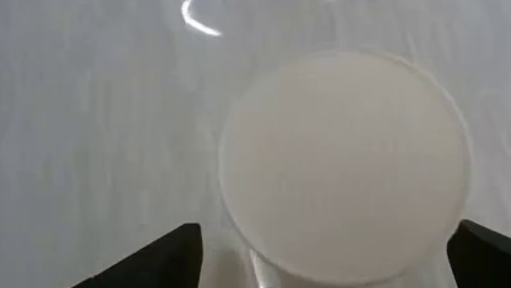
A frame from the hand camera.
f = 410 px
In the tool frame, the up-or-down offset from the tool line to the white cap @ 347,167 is 0.030 m up.
